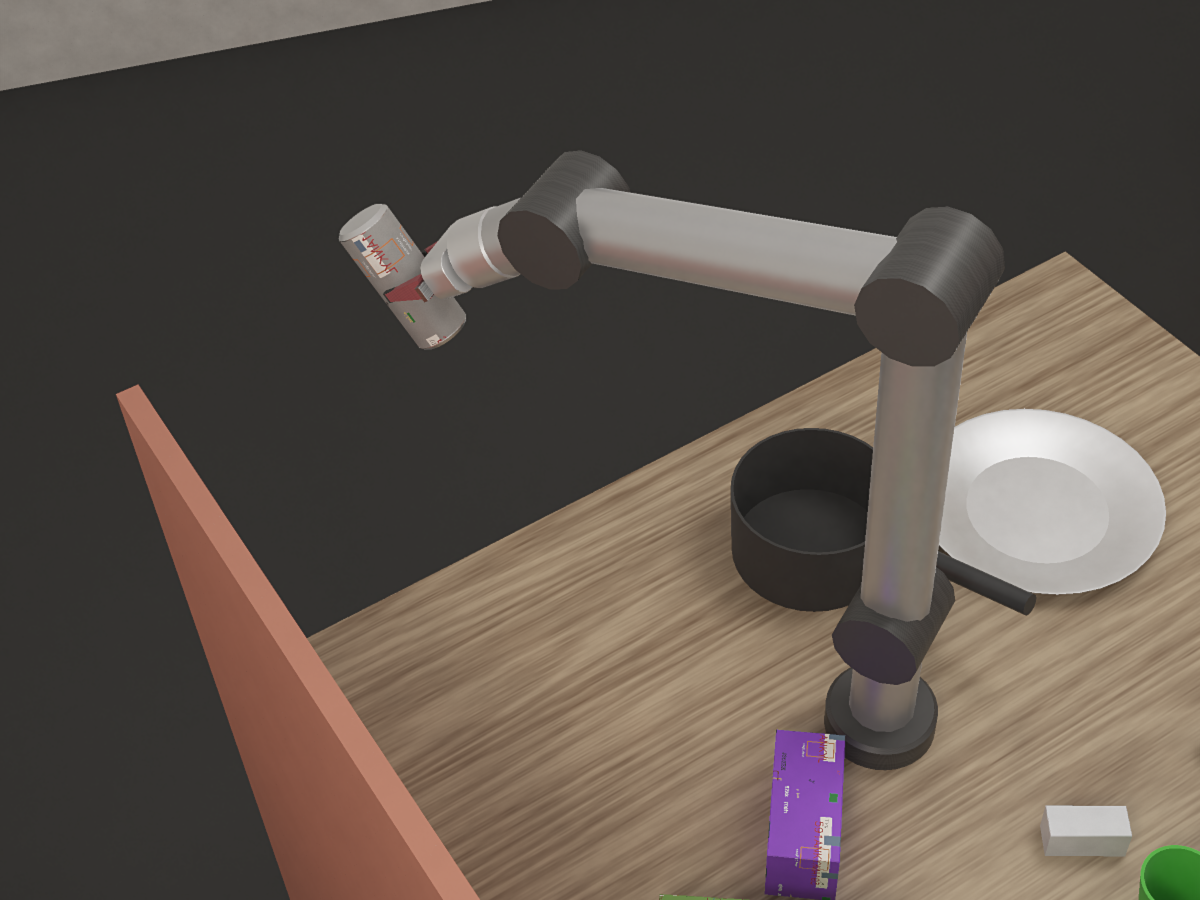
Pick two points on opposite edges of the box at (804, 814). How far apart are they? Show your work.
True size ≈ 6.2 cm
Endpoints: (770, 812), (841, 817)
Size in the image = sqrt((841 - 770)^2 + (817 - 812)^2) = 71 px
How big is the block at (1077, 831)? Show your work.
True size ≈ 7.8 cm
Endpoints: (1041, 831), (1130, 831)
Size in the image = 1130 - 1041 = 89 px
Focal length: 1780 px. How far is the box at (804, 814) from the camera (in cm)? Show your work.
Distance = focal length * true size / size in the image = 1780 * 6.2 / 71 = 155.4 cm
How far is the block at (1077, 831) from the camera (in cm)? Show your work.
Distance = focal length * true size / size in the image = 1780 * 7.8 / 89 = 156.0 cm
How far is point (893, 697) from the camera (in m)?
1.623
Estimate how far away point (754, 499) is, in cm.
189.0
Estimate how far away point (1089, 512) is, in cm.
187.5
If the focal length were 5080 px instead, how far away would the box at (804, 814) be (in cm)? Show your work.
Distance = focal length * true size / size in the image = 5080 * 6.2 / 71 = 443.6 cm
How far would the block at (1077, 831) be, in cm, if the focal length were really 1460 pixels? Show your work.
Distance = focal length * true size / size in the image = 1460 * 7.8 / 89 = 128.0 cm
